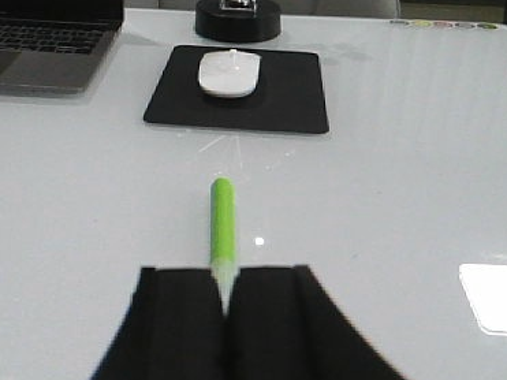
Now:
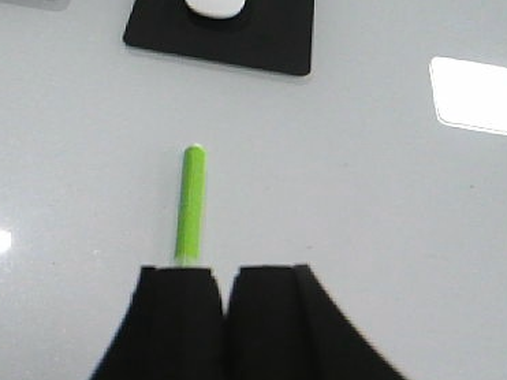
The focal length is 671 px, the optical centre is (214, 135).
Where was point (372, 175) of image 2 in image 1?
[408, 202]
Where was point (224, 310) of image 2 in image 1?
on the gripper
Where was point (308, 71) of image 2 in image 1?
[326, 131]
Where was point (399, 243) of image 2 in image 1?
[450, 252]
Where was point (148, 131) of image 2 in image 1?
[172, 181]
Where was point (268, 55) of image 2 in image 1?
[285, 122]
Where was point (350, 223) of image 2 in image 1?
[393, 238]
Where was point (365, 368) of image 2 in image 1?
on the gripper
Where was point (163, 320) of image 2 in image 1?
on the gripper
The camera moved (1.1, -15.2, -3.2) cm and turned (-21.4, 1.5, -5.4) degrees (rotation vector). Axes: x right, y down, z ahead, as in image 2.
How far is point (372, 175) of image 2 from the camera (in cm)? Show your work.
In image 1: (408, 202)
Lens distortion: small
Corrected for the turn = (408, 202) rotated by (21.4, -1.5, 5.4) degrees = (399, -35)
Disparity in y = -35 - 175 = -210 px
Pixels from centre = -35 - 135 = -170 px
Depth = (focal length * move down - pixels from centre * move ahead) / disparity = (671 * (-15.2) - (-170) * (-3.2)) / (-210) = (-10199.2 - 544) / (-210) = -10743.2 / (-210) = 51.2 cm
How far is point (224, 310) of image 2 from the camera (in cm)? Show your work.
In image 1: it moves with the camera, so can't triangulate
Depth by eye ~ 10.9 cm
